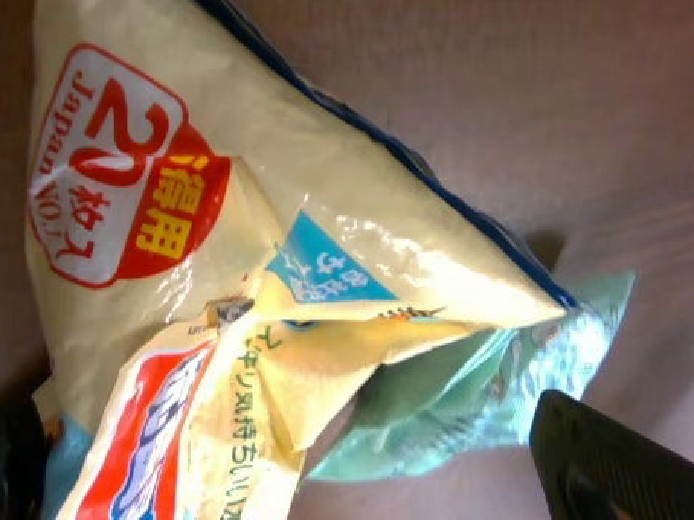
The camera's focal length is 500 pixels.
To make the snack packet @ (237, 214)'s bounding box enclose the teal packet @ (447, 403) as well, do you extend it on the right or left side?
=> right
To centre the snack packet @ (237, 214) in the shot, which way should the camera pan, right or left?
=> left
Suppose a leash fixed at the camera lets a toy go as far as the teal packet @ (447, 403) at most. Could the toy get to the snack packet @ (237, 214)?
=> yes
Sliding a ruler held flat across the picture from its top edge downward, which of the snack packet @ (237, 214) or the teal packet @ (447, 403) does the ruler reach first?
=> the snack packet
